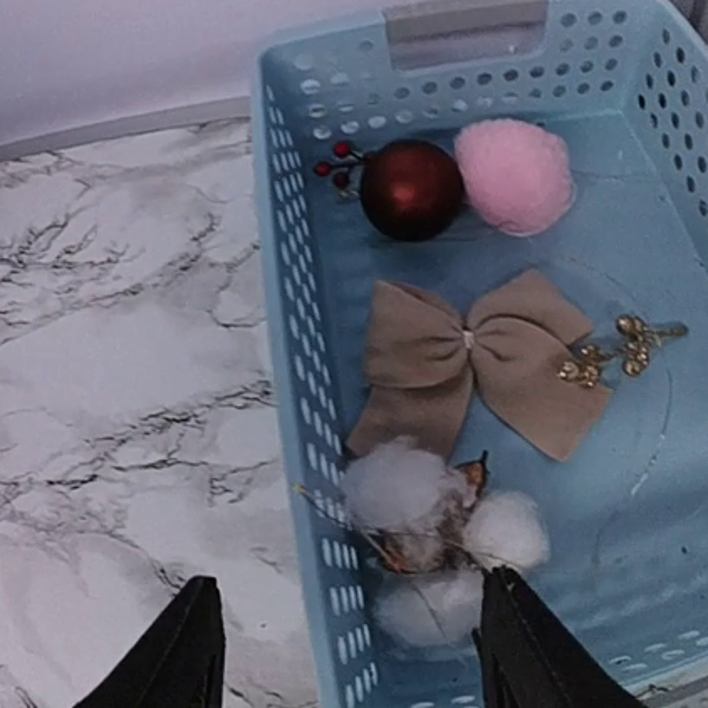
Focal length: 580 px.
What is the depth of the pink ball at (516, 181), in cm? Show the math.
Actual size ≈ 5.4 cm
Opposite edges: (506, 119), (525, 235)
Apparent size = √((525 − 506)² + (235 − 119)²) = 118 px
Depth = focal length × actual size ÷ apparent size = 580 × 5.4 ÷ 118 = 26.5 cm
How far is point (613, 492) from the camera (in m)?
0.215
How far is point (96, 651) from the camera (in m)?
0.213
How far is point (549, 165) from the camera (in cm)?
24.2
